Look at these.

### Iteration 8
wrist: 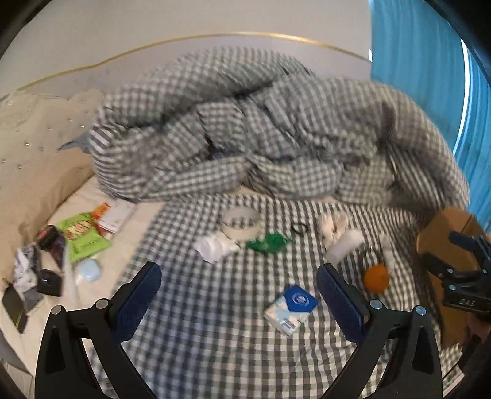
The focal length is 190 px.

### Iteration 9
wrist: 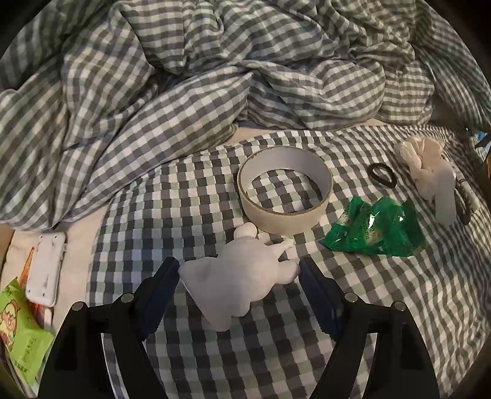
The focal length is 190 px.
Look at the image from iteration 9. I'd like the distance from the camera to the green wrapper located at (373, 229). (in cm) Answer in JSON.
{"estimate_cm": 12.4}

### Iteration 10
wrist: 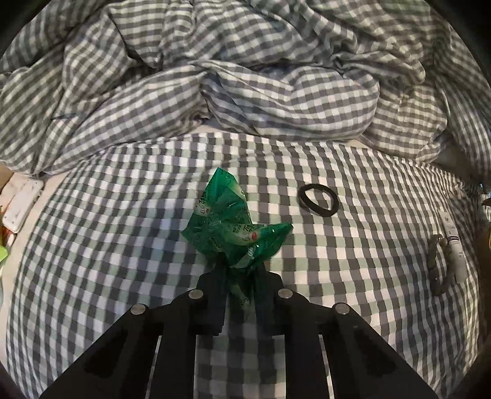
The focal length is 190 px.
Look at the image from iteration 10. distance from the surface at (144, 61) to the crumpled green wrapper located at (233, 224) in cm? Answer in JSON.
{"estimate_cm": 27.7}
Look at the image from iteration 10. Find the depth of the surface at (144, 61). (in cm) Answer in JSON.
{"estimate_cm": 18.9}
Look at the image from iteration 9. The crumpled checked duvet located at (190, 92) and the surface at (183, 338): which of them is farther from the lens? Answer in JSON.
{"estimate": "crumpled checked duvet located at (190, 92)"}
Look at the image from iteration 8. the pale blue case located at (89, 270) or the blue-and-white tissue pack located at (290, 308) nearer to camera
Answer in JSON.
{"estimate": "blue-and-white tissue pack"}
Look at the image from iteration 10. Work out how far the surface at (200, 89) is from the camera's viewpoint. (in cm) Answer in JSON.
{"estimate_cm": 19.8}
